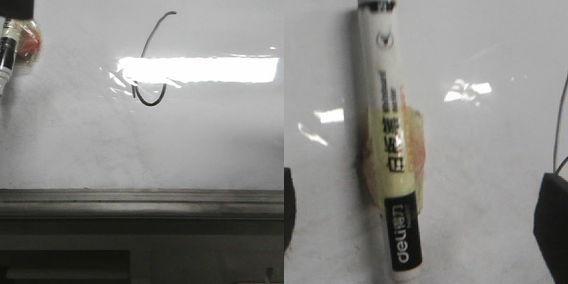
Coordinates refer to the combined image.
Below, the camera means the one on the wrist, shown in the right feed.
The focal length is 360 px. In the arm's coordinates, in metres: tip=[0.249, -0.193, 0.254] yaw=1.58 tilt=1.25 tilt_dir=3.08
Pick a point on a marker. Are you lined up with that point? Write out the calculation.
Marker: at (390, 152)
Where the gripper would land, going straight down: (396, 246)
Error right in the picture ≈ -0.010 m
Error up in the picture ≈ 0.023 m
Picture right, in the arm's axes = (cos(yaw), sin(yaw)) = (cos(1.58), sin(1.58)) = (-0.009, 1.000)
Picture up, in the arm's axes = (-sin(yaw), cos(yaw)) = (-1.000, -0.009)
Move = error right × picture right + error up × picture up = -0.010 × (-0.009, 1.000) + 0.023 × (-1.000, -0.009) = (-0.023, -0.010) m
Goal = tip + move = (0.249, -0.193) + (-0.023, -0.010) = (0.226, -0.203) m
Distance to move = √((-0.023)² + (-0.010)²) = 0.025 m
Lined up (within 0.02 m)? 0.025 ≥ 0.02, so no
